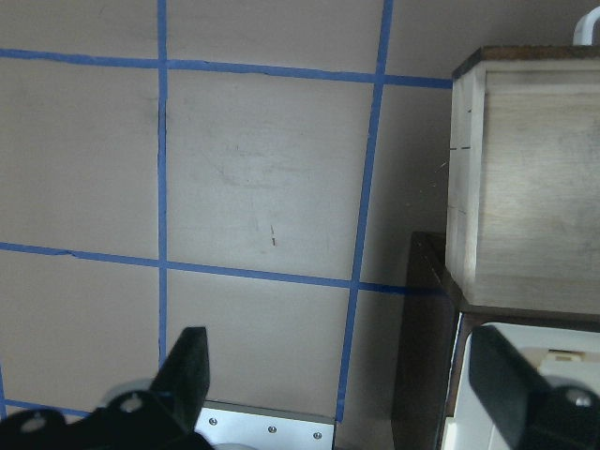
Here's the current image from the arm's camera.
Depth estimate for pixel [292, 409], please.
574 millimetres or so.
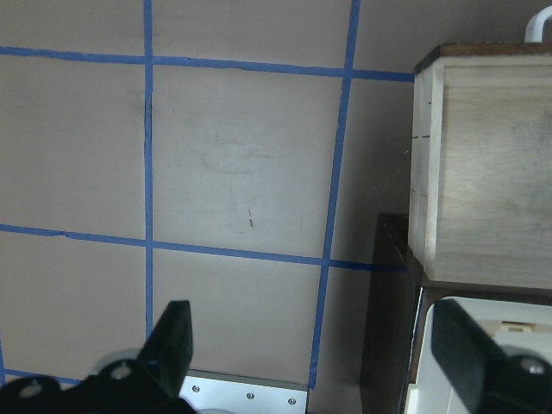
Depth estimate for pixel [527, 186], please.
362 millimetres or so.
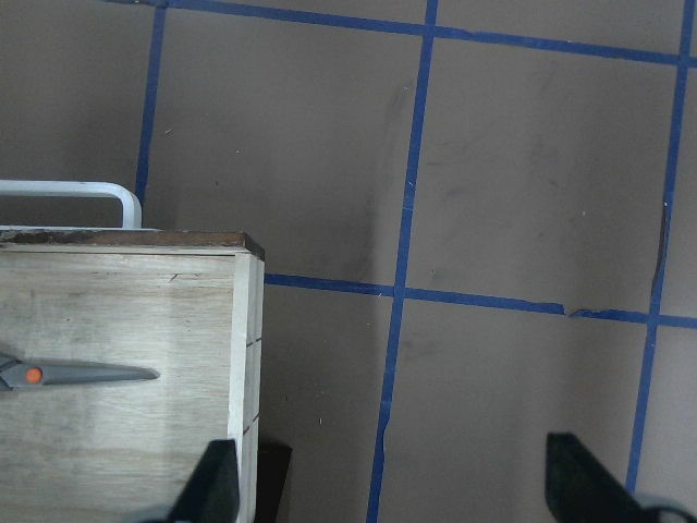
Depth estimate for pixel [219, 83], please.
457 millimetres or so.
